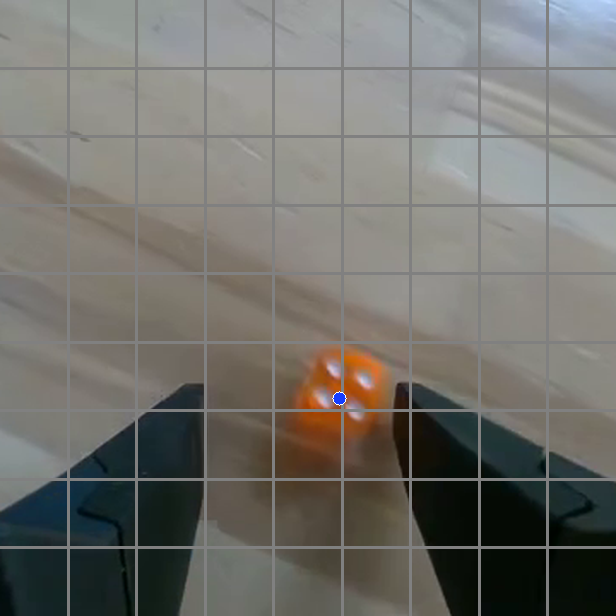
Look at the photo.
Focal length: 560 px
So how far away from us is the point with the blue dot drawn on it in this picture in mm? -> 112
